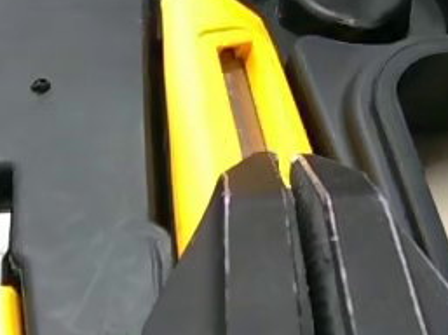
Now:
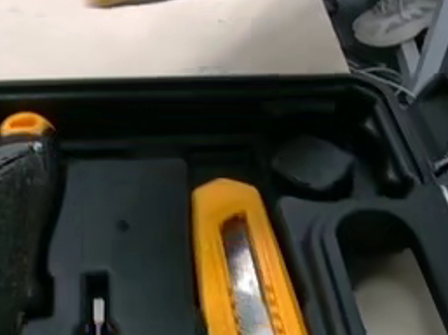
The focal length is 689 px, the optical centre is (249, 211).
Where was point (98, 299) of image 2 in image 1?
[0, 212]
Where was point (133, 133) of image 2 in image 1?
out of view
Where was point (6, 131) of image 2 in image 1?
out of view
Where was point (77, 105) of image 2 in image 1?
out of view
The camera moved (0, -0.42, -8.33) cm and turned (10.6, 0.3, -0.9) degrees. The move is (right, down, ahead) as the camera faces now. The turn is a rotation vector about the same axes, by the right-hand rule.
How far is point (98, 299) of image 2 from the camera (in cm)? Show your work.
Match in image 1: (0, 212)
Lens distortion: small
With the camera's turn undone = (0, 212) rotated by (-10.6, -0.3, 0.9) degrees = (-9, 337)
Shift in x = -9 - 98 = -107 px
Pixels from centre = -9 - 249 = -258 px
Depth = (focal length * move right - pixels from centre * move ahead) / shift = (689 * 0 - (-258) * (-8.33)) / (-107) = (0 - 2149.14) / (-107) = -2149.14 / (-107) = 20.1 cm
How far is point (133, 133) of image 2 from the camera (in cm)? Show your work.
Match in image 1: out of view, so can't triangulate
Depth by eye: about 25.4 cm
